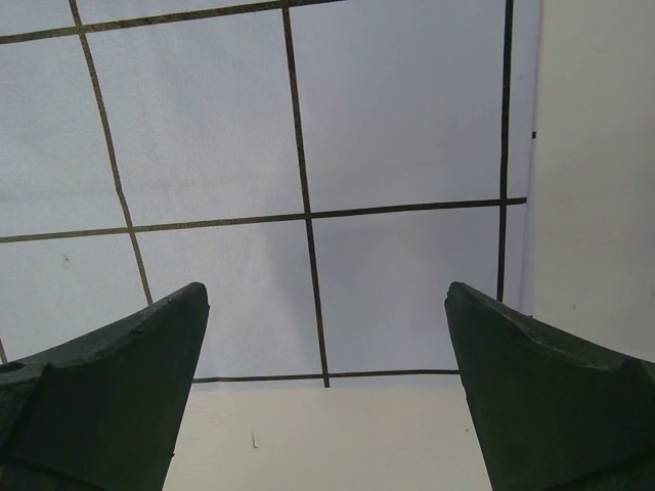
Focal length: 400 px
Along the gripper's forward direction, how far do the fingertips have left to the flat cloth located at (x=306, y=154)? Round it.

2 inches

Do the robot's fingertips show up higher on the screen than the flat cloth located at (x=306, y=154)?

no

